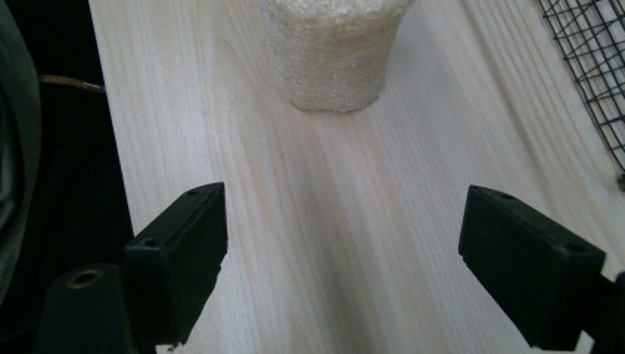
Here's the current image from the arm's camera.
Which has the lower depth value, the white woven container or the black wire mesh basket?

The white woven container

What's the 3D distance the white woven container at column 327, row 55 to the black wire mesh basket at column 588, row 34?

15cm

